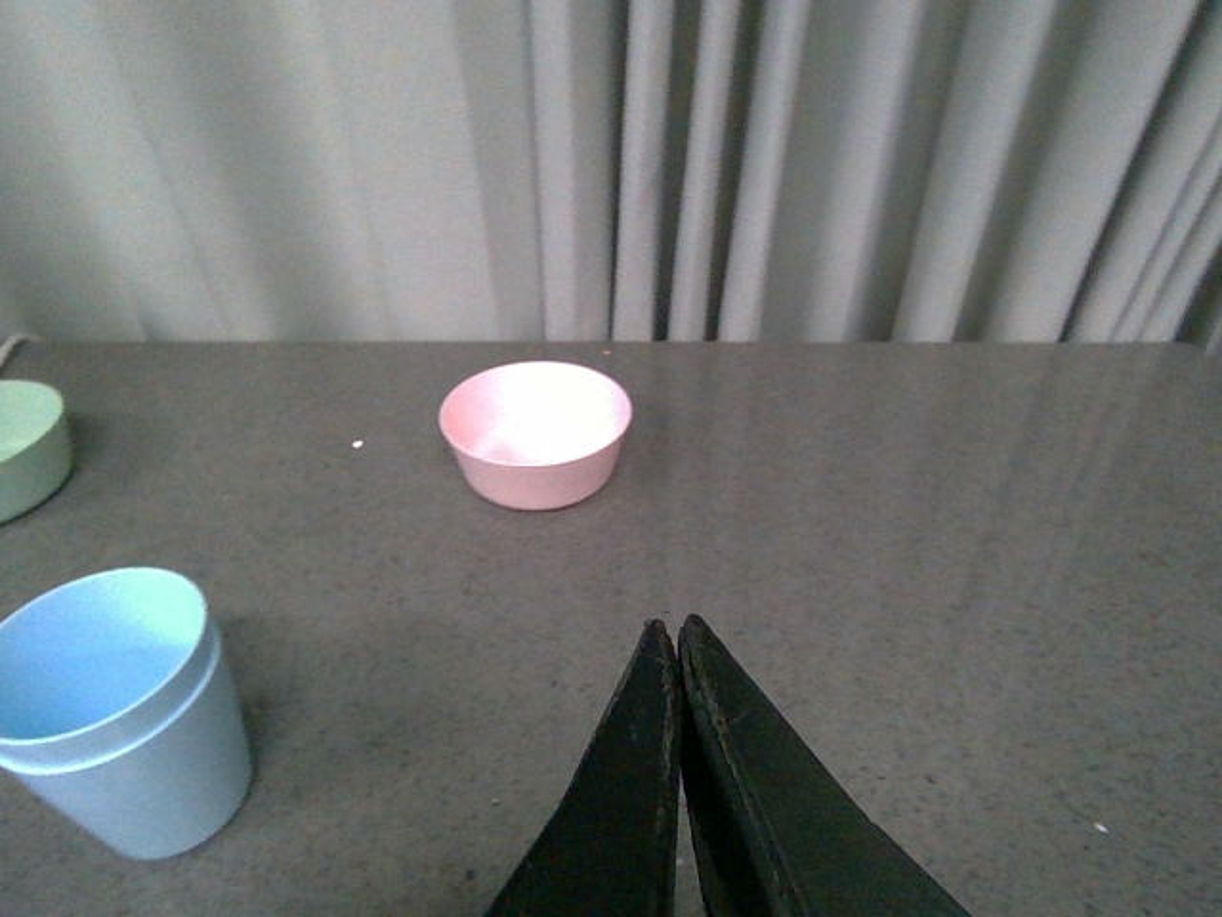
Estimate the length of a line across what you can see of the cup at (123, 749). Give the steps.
Real size ≈ 10.9 cm
Edge pixels: (81, 580), (150, 858)
Size in pixels = √((150 - 81)² + (858 - 580)²) = 286 px
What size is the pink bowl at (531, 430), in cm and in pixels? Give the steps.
Real size ≈ 11.1 cm
Edge pixels: (445, 435), (621, 435)
Size in pixels = 621 - 445 = 176 px
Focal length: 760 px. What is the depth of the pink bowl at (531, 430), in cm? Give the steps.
Distance from the camera = focal length · real size / size in pixels = 760 · 11.1 / 176 = 47.9 cm
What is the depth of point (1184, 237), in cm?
58.9
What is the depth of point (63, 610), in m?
0.285
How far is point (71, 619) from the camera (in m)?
0.289
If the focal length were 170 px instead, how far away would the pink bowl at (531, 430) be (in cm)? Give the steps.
Distance from the camera = focal length · real size / size in pixels = 170 · 11.1 / 176 = 10.7 cm
